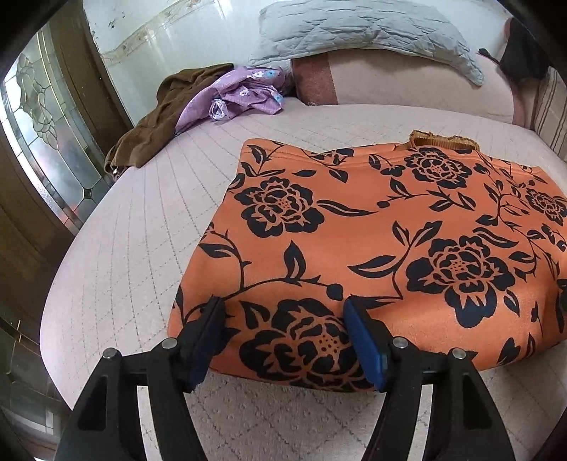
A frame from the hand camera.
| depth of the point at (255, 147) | 214 mm |
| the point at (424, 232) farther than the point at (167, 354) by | 66 mm |
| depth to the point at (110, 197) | 415 mm |
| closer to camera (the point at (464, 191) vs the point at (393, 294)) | The point at (393, 294) |
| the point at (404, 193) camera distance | 164 mm |
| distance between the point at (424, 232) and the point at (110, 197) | 621 mm |
